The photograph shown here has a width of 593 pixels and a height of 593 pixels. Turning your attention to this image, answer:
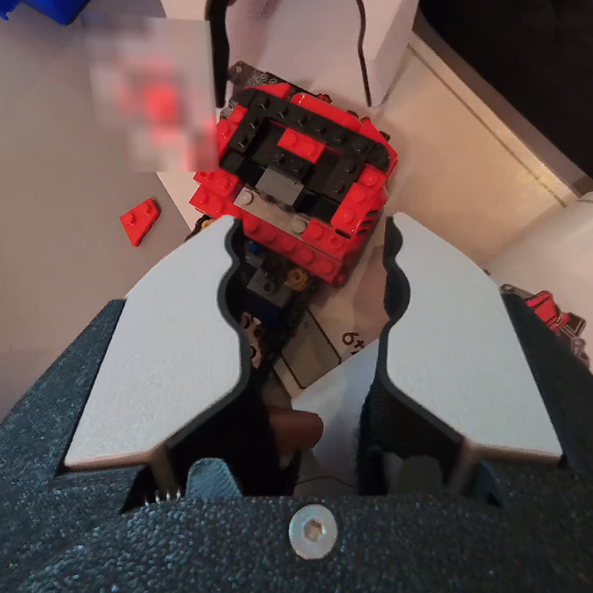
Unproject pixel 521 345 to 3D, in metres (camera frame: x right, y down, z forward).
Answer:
(0.044, 0.009, 0.079)

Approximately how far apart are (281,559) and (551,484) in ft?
0.127

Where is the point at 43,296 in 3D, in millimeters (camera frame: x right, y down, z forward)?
(-109, -2, 185)

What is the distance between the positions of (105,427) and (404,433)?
5.0 centimetres

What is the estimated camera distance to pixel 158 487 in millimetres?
70

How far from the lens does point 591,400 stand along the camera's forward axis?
69mm

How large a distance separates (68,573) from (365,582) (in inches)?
1.33

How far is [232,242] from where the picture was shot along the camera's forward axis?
0.114 metres

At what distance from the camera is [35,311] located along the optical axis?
0.185 metres

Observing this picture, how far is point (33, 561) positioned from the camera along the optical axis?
0.188ft

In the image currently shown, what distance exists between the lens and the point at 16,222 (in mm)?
194

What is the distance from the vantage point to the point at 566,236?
129 millimetres

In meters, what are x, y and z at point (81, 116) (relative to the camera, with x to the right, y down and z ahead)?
(-0.104, -0.089, 0.194)

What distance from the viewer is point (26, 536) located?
0.060m

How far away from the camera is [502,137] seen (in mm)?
149
